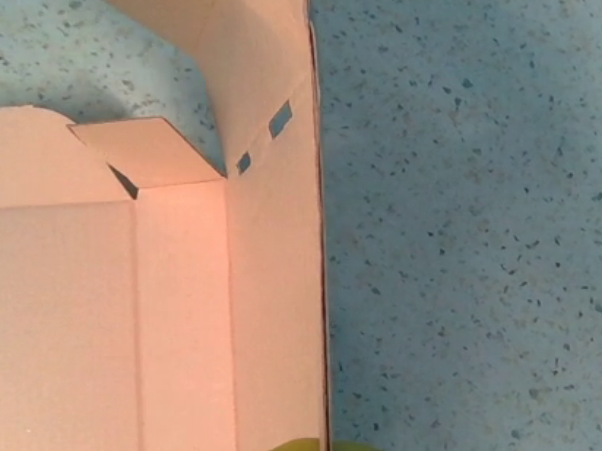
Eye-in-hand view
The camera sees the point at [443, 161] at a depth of 9.3 in.
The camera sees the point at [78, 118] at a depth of 9.6 in.
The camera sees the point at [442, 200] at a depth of 9.2 in.
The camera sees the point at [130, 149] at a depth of 8.3 in.
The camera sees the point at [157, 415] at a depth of 8.4 in.
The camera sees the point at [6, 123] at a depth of 9.0 in.
